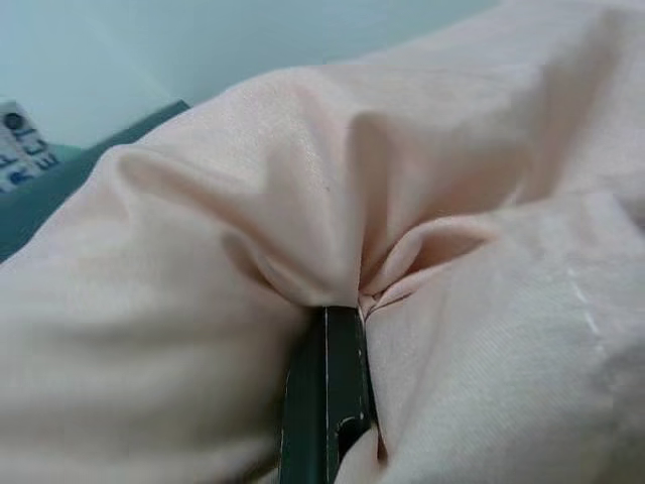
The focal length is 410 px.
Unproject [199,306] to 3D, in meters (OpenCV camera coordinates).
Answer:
(-0.023, 0.013, 0.075)

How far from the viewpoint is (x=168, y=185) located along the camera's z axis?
8.2 cm

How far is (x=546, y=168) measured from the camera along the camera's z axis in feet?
0.329

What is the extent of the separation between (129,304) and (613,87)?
0.124 meters

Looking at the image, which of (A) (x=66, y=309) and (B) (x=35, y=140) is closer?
(A) (x=66, y=309)

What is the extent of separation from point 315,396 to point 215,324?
0.074 ft

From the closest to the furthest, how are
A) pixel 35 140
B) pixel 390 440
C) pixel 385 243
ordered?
pixel 390 440, pixel 385 243, pixel 35 140

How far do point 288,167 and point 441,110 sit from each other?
1.48 inches

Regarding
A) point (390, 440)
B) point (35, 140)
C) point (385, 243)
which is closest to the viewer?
point (390, 440)

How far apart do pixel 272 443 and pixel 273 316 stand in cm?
2.4

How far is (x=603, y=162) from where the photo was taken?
0.319ft

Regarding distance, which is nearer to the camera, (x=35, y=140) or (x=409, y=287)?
(x=409, y=287)

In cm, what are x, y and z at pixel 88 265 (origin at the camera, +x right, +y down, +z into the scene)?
(-4.2, 0.5, 7.3)

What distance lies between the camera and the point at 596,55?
0.352 ft

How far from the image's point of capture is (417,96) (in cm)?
9.3

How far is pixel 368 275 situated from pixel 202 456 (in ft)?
0.158

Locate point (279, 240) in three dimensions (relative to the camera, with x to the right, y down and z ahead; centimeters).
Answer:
(-0.9, 0.1, 8.4)

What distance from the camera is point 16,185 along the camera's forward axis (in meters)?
0.733

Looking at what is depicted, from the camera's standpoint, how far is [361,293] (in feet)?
0.303

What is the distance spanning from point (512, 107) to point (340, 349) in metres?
0.069

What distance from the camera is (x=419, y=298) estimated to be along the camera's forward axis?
81 millimetres

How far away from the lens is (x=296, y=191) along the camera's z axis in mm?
86
